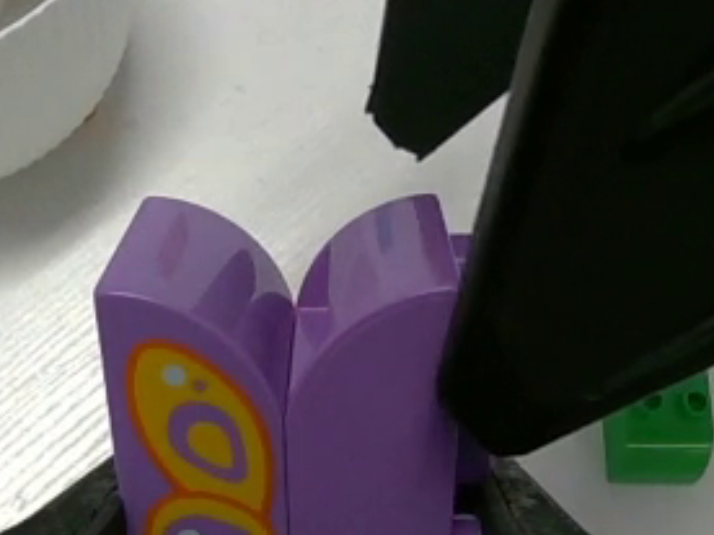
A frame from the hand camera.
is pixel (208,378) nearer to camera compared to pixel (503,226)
no

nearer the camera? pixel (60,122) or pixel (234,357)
pixel (234,357)

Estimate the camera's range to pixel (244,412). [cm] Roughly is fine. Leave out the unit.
11

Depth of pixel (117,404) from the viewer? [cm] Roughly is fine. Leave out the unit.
11

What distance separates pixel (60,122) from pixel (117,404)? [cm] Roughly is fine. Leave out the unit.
23

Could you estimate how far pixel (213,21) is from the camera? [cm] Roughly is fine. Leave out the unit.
38

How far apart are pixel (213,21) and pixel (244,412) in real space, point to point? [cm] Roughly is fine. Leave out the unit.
30

